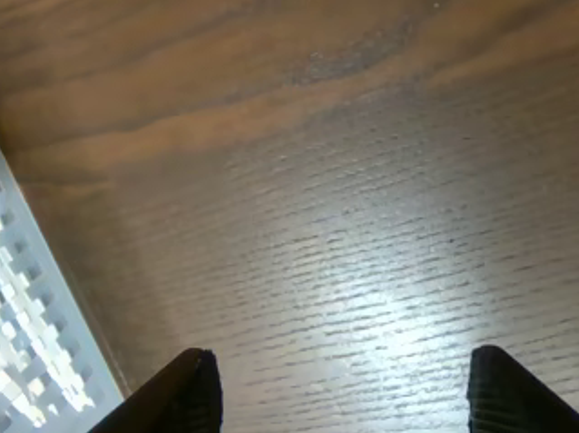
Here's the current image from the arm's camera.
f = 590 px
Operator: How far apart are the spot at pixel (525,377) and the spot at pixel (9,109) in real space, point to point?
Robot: About 24.9 cm apart.
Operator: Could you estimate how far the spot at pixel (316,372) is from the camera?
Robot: I'd say 27.2 cm.
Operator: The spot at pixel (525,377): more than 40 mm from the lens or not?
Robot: Yes.
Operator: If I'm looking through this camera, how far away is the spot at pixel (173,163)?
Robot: 25.2 cm from the camera.
